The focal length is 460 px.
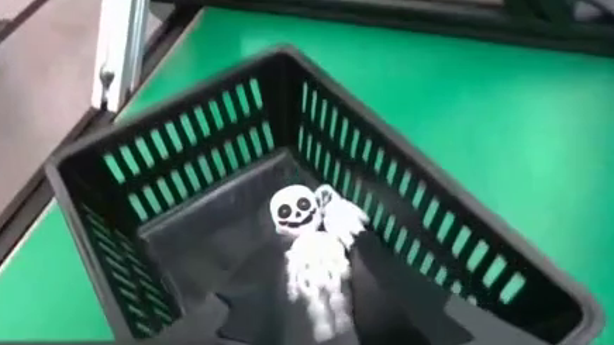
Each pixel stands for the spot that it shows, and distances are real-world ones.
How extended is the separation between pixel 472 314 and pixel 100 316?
16.5 centimetres

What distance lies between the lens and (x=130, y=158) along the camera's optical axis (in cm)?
19.7

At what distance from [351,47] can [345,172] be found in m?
0.119

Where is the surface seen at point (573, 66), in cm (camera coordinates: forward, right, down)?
(26.1, 14.6, -5.8)

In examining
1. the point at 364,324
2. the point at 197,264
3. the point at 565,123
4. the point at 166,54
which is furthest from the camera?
the point at 166,54

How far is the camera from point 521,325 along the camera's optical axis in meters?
0.141

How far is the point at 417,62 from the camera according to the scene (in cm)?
27.2

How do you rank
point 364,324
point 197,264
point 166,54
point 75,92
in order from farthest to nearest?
point 75,92 > point 166,54 > point 197,264 > point 364,324

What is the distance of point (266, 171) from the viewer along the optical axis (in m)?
0.221

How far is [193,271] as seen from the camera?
19.3cm

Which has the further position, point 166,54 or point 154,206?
point 166,54

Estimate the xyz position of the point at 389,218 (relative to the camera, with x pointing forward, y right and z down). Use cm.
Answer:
(18.1, 3.2, 1.8)

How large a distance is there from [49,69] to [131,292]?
161.0 centimetres

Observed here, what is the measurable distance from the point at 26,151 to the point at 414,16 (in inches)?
51.42

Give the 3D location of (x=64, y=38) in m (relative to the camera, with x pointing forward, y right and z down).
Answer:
(1.595, -0.876, -0.482)

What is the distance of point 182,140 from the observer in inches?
7.54

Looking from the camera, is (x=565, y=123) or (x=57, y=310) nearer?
(x=57, y=310)

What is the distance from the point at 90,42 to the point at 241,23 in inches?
58.89

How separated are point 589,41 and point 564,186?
0.100 meters

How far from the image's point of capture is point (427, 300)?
73mm

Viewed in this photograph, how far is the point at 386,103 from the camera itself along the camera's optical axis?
0.252 m

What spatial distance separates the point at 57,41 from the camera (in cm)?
159.1

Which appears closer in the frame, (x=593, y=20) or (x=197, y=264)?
(x=197, y=264)
